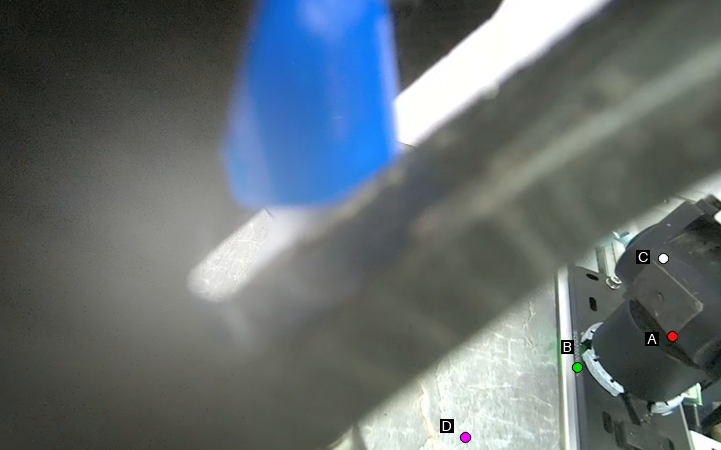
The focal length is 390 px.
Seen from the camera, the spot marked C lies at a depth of 284 millimeters.
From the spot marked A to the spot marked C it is 47 millimeters.
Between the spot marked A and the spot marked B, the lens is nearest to the spot marked A.
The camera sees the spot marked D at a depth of 305 millimeters.
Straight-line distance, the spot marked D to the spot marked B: 122 millimeters.
